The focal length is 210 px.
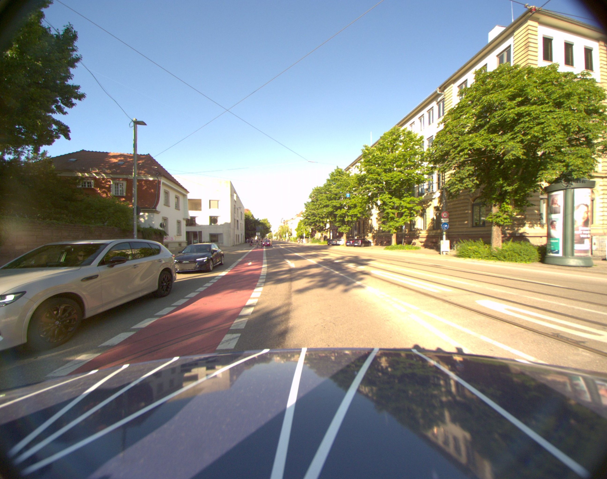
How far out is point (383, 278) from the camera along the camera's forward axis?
8.60 metres

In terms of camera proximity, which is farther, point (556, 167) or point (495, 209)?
point (495, 209)

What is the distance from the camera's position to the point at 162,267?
239 inches

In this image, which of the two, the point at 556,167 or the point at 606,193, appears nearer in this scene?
the point at 556,167

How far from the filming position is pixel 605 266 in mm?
11390

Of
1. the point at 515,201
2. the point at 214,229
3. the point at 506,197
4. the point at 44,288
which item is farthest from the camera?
the point at 214,229

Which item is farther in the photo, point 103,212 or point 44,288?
point 103,212

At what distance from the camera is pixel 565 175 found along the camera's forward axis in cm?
1131

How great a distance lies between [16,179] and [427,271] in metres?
21.6

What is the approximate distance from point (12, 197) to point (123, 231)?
4843 millimetres

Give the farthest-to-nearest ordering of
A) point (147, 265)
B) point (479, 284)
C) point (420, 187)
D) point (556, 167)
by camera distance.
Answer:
point (420, 187) > point (556, 167) > point (479, 284) > point (147, 265)

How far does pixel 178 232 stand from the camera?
90.1 ft

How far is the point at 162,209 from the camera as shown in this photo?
22870mm

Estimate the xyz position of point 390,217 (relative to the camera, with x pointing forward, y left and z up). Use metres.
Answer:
(25.51, -10.22, 2.93)

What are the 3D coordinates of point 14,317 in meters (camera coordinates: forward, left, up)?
(2.78, 3.79, -0.98)

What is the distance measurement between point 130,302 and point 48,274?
1.40m

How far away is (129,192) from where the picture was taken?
20.8m

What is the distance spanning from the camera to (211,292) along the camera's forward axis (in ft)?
23.3

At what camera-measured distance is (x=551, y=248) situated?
11.6 meters

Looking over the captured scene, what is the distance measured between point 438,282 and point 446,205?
2091 centimetres

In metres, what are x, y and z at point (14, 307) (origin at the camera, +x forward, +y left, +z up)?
(2.79, 3.80, -0.87)

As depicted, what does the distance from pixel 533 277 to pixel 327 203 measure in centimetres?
3375

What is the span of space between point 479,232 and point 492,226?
25.3 ft
